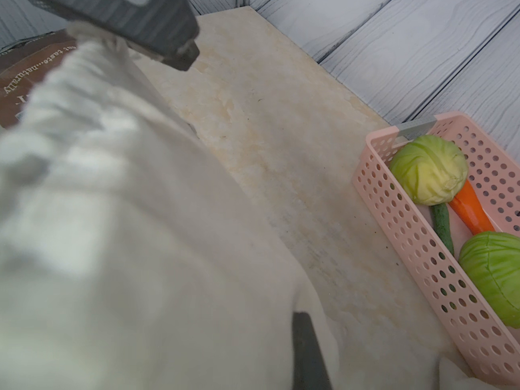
Give the lateral move that would center the gripper on the cucumber. Answer in mm.
right 210 mm
In the approach direction, what's the distance between the fingertips and the cucumber (mm)?
243 mm
What forward distance along the gripper's pointing direction separates the fingertips from the carrot @ (467,206) (mm)?
260 mm
